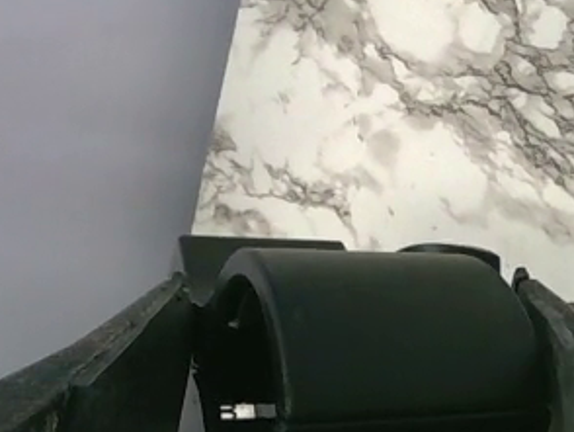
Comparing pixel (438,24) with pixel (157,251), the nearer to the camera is pixel (438,24).
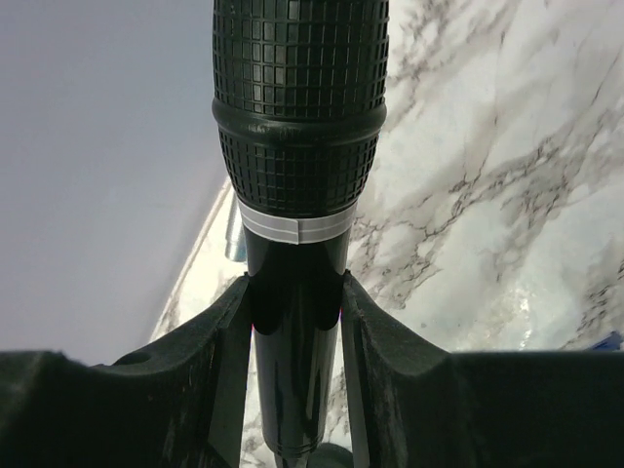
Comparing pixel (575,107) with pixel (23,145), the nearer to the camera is pixel (575,107).
